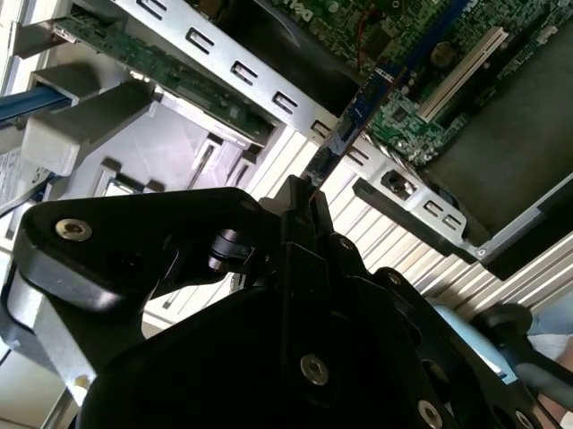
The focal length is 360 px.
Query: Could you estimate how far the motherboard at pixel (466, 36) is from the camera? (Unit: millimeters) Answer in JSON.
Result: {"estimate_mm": 287}
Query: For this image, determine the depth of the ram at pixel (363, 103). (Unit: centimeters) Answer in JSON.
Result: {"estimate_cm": 13.9}
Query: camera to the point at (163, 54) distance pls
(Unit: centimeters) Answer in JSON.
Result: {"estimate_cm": 28.0}
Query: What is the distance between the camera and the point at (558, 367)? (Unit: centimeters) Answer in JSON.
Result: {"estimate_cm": 42.0}
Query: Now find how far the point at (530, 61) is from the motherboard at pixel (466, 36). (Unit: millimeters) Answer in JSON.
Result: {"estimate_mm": 62}
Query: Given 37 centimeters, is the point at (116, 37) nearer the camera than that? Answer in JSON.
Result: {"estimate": true}
